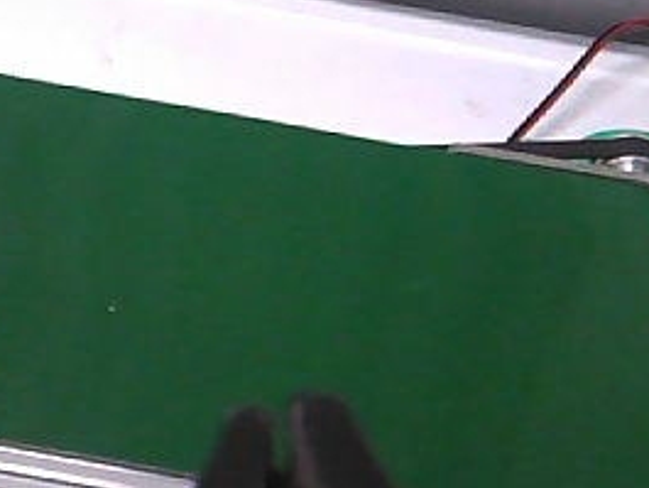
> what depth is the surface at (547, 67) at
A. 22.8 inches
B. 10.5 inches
A
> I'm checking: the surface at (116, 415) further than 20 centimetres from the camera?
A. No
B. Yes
B
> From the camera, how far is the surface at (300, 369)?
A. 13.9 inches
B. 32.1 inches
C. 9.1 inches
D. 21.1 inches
A
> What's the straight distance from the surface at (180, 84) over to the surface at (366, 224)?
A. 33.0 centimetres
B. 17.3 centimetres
B
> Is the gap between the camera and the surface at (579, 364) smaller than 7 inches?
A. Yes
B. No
B
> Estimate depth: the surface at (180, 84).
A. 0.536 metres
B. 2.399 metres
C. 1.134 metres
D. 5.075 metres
A
